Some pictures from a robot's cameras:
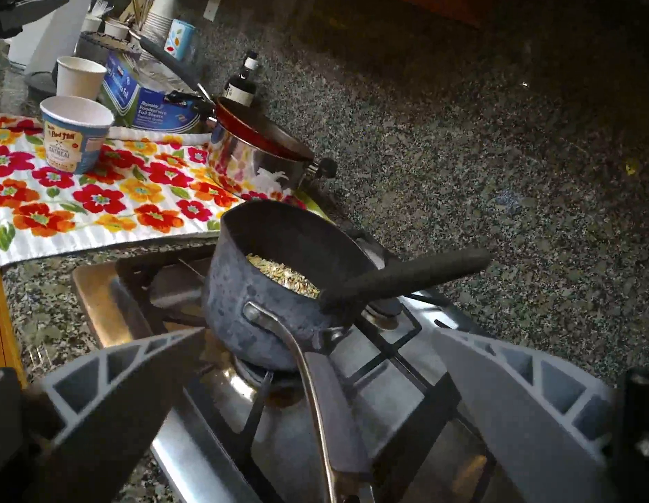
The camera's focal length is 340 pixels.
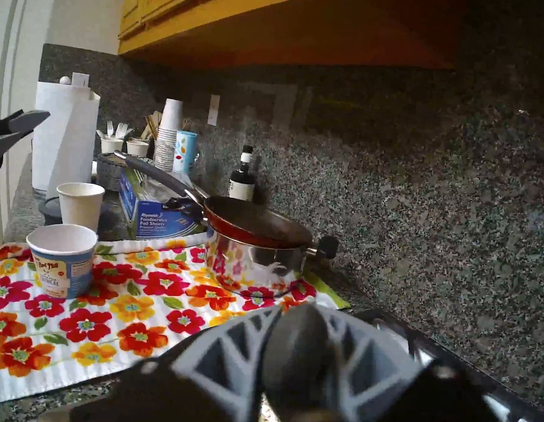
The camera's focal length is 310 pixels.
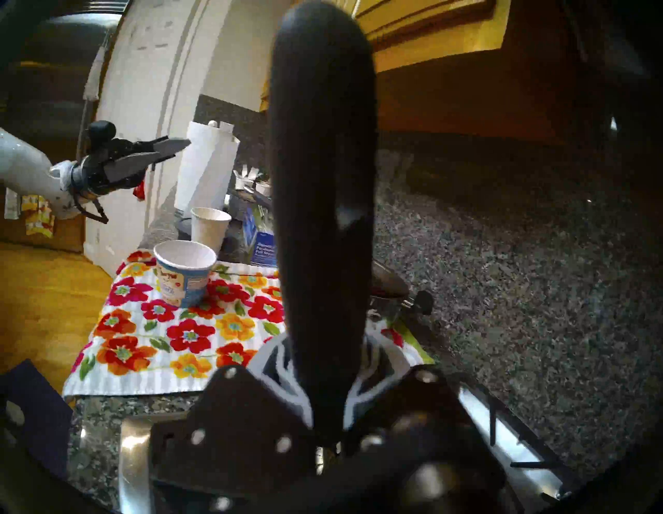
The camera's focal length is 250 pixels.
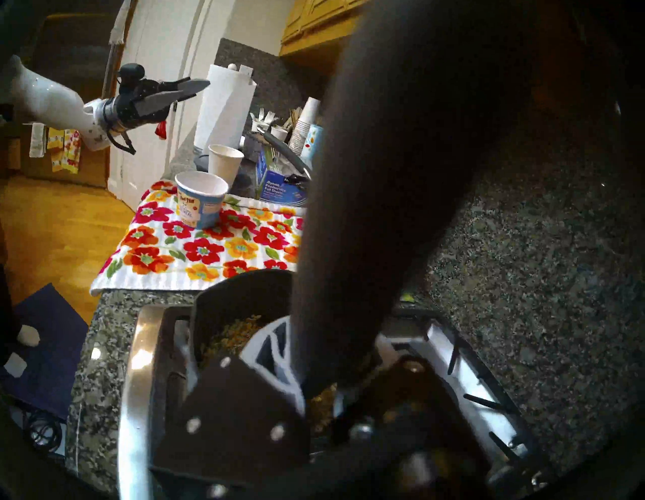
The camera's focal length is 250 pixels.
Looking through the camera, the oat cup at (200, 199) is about 0.413 m away.
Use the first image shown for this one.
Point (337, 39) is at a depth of 0.728 m.
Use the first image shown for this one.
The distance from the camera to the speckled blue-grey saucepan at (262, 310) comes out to 0.248 m.
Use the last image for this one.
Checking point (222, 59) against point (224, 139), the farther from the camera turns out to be point (222, 59).
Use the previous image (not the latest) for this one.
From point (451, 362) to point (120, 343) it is 0.569 m.
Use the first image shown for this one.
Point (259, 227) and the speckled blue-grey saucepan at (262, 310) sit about 0.132 m from each other.
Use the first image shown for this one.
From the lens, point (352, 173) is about 0.750 m away.
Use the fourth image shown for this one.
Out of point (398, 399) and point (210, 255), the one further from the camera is point (210, 255).
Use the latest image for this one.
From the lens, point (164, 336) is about 0.234 m away.
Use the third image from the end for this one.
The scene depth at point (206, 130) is 1.208 m.
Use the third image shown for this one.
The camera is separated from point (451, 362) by 0.490 m.
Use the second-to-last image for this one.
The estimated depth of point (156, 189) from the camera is 1.332 m.
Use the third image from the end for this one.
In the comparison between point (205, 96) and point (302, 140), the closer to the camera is point (302, 140).
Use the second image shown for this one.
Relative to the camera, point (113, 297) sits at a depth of 0.449 m.
